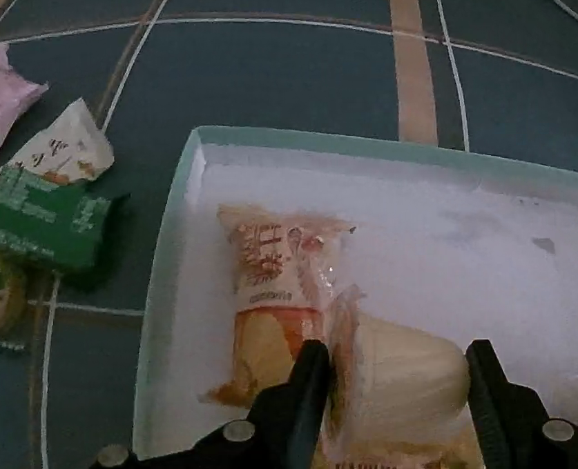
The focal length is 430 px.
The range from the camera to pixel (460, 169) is 22.0 cm.
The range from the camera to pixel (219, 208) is 20.3 cm.
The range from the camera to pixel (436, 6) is 31.3 cm.
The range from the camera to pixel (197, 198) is 22.5 cm.
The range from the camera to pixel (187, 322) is 19.9 cm.
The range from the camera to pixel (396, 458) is 13.6 cm.
